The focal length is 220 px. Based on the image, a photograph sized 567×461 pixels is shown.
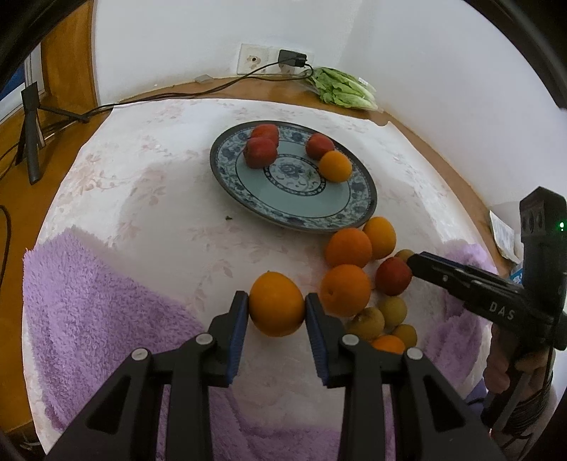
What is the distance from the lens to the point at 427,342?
5.69 inches

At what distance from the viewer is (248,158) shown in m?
0.194

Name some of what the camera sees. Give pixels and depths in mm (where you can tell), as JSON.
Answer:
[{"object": "blue patterned plate", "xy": [305, 209], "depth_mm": 191}, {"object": "red fruit", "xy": [392, 276], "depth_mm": 148}, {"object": "charger", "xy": [292, 59], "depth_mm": 386}, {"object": "purple towel", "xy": [92, 298], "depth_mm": 90}, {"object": "tripod", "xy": [30, 142]}]

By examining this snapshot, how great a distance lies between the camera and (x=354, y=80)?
42.2 cm

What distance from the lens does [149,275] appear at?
0.132 m

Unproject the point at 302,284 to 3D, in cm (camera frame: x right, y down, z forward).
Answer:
(2.1, 3.1, 15.6)

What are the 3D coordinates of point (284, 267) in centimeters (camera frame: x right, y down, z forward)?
(0.8, 1.9, 16.0)

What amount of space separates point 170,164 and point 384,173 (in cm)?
28.2

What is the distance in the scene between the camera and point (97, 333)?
3.29 inches

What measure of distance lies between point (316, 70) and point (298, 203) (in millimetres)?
455

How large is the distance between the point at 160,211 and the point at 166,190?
0.025 metres

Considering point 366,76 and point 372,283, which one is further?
point 366,76

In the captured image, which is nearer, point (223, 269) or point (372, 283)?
point (223, 269)

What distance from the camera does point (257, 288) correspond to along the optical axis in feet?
0.378

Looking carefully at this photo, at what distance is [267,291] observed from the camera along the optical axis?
11.1 centimetres

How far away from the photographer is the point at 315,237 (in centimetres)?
18.3

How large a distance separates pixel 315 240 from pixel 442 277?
112 millimetres

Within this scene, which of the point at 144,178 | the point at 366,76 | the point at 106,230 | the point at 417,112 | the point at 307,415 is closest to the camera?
the point at 307,415
